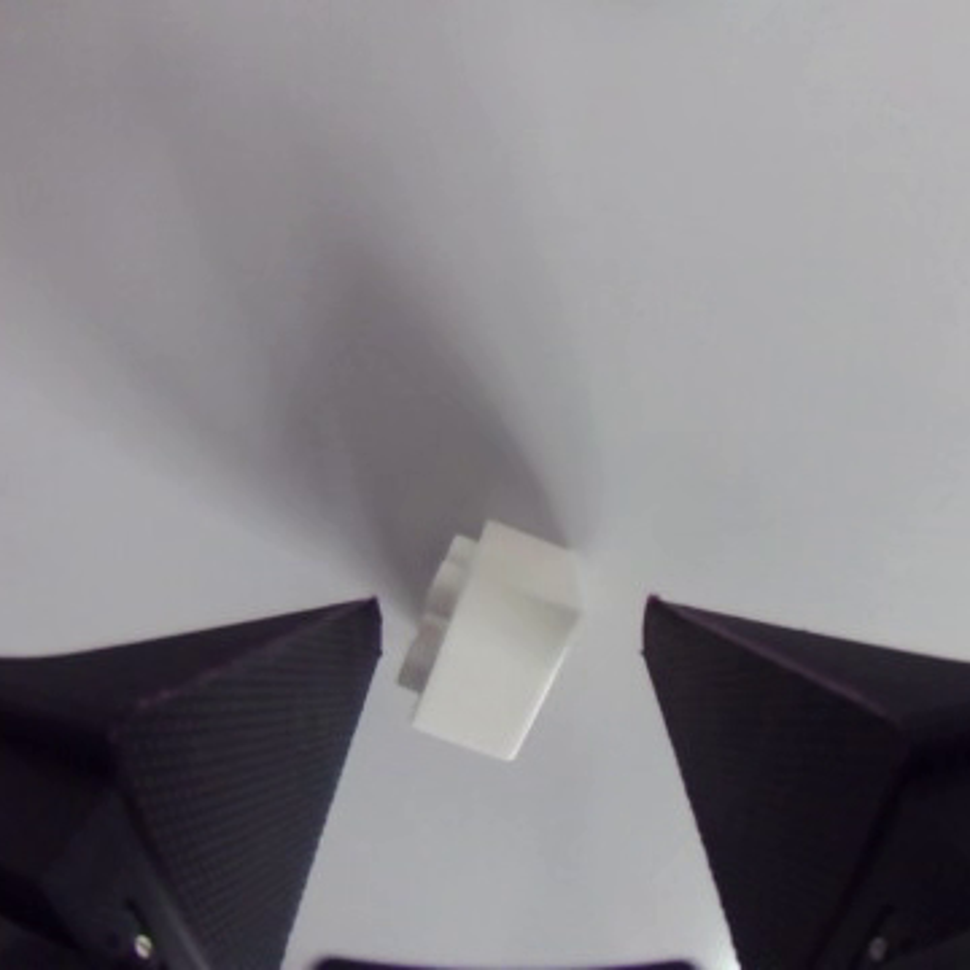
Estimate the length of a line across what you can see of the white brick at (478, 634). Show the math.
Real span ~ 2.5 cm
Opposite edges: (421, 614), (561, 663)
Span in pixels = sqrt((561 - 421)**2 + (663 - 614)**2) = 148 px
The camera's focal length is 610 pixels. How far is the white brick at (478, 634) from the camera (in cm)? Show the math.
Depth = focal length * real span / span in pixels = 610 * 2.5 / 148 = 10.3 cm
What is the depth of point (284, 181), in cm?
11.4
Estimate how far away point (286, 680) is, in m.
0.076
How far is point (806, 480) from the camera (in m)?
0.119
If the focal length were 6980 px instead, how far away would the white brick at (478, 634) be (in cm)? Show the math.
Depth = focal length * real span / span in pixels = 6980 * 2.5 / 148 = 117.9 cm
